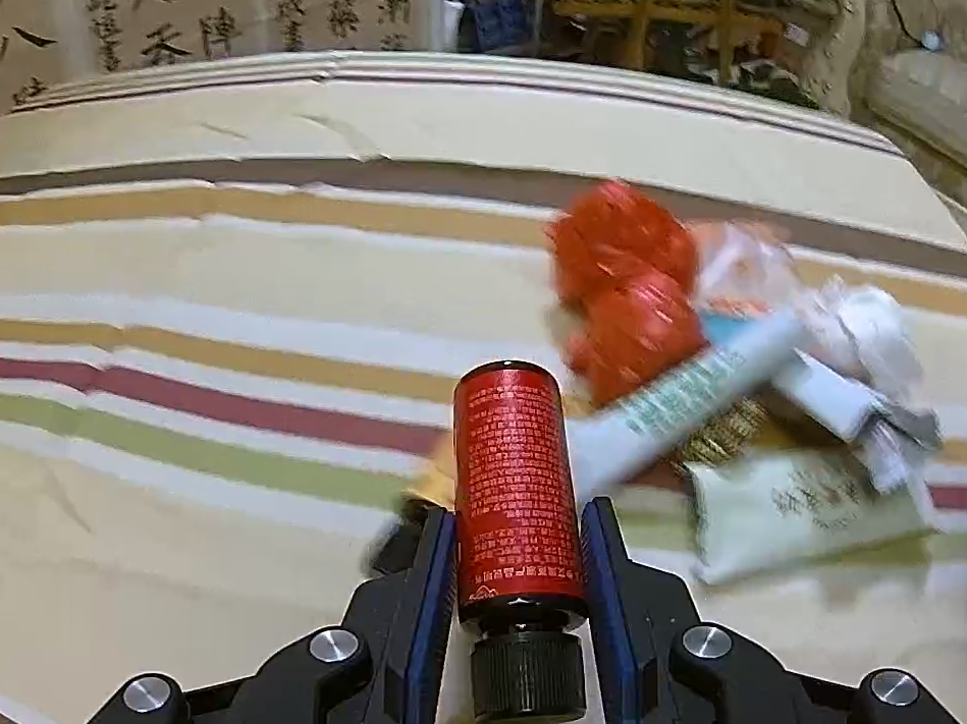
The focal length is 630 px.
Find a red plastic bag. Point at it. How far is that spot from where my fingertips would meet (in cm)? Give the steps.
Where the fingertips would meet: at (516, 534), depth ≈ 13.1 cm
Red plastic bag: at (613, 236), depth ≈ 20.5 cm
Ahead = object depth - fingertip depth = 20.5 - 13.1 = 7.4 cm
Right of the fingertips ≈ 3.3 cm
Down from the fingertips ≈ -8.0 cm
Distance = √(ahead² + right² + down²) = √(7.4² + 3.3² + (-8.0)²) = 11.4 cm
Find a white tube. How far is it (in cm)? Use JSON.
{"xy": [625, 439], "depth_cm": 17.3}
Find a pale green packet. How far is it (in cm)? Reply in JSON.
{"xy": [772, 507], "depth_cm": 16.3}
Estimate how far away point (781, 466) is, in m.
0.17
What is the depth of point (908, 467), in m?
0.16
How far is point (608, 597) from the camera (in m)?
0.09
